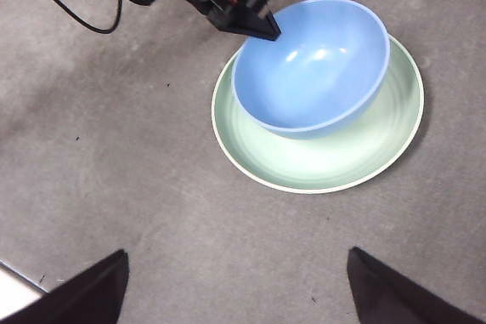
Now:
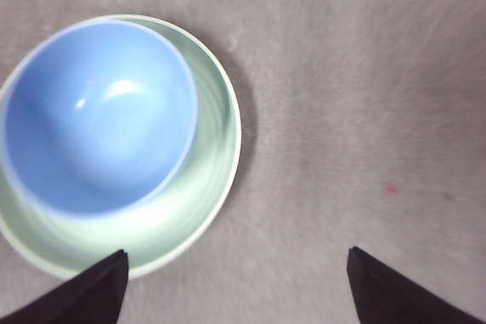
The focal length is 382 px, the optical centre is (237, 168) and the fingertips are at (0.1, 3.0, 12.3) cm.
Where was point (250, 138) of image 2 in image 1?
[419, 135]
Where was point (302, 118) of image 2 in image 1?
[469, 133]
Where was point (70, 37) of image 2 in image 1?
[313, 5]
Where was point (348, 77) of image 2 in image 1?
out of view
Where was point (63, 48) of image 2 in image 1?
[303, 12]
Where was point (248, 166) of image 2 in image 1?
[410, 155]
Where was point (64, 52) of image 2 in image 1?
[302, 14]
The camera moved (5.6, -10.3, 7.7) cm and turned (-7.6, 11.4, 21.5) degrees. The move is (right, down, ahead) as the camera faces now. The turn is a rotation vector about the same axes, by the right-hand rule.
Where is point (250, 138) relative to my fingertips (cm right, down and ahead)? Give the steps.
Same point in image 1: (419, 135)
Lens distortion: small
Without the rotation = (419, 135) rotated by (7.6, -11.4, -21.5) degrees = (306, 39)
Disparity in y = 39 - 138 = -99 px
Pixels from centre = 39 - 168 = -129 px
Depth = (focal length * move down - pixels from centre * move ahead) / disparity = (382 * (-10.3) - (-129) * 7.7) / (-99) = (-3934.6 - (-993.3)) / (-99) = -2941.3 / (-99) = 29.7 cm
Right of the camera = (x - centre x) * depth / focal length = (250 - 237) * 29.7 / 382 = 1.0 cm
Down from the camera = (y - centre y) * depth / focal length = (138 - 168) * 29.7 / 382 = -2.3 cm
From the fingertips = (right, down, depth) - fingertips = (1.0, -2.3, 29.7) - (0.1, 3.0, 12.3) = (0.9, -5.3, 17.4) cm
Between the fingers? no
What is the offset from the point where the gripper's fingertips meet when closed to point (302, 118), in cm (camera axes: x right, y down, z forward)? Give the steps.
Same point in image 1: (469, 133)
Lens distortion: small
Without the rotation = (469, 133) rotated by (7.6, -11.4, -21.5) degrees = (347, 22)
Disparity in y = 22 - 118 = -96 px
Pixels from centre = 22 - 168 = -146 px
Depth = (focal length * move down - pixels from centre * move ahead) / disparity = (382 * (-10.3) - (-146) * 7.7) / (-96) = (-3934.6 - (-1124.2)) / (-96) = -2810.4 / (-96) = 29.3 cm
Right of the camera = (x - centre x) * depth / focal length = (302 - 237) * 29.3 / 382 = 5.0 cm
Down from the camera = (y - centre y) * depth / focal length = (118 - 168) * 29.3 / 382 = -3.8 cm
From the fingertips = (right, down, depth) - fingertips = (5.0, -3.8, 29.3) - (0.1, 3.0, 12.3) = (4.9, -6.8, 17.0) cm
Between the fingers? no
